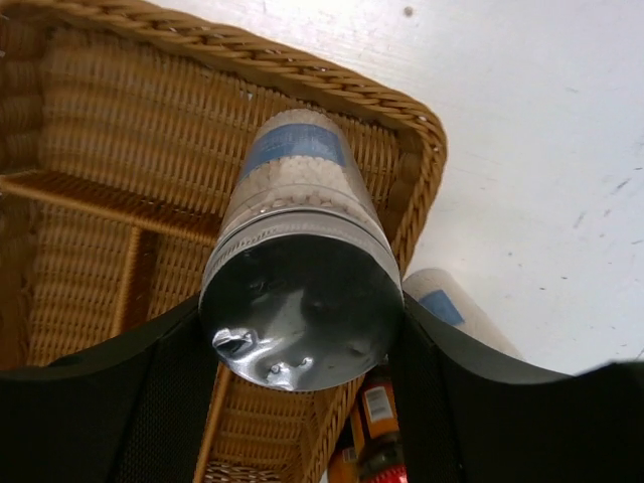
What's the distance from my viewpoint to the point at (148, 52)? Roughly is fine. 27 cm
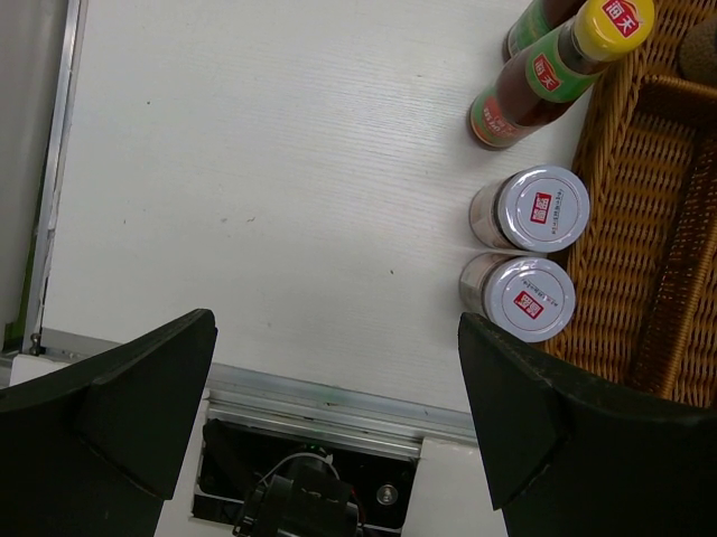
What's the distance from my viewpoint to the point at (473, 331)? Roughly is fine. 13 cm
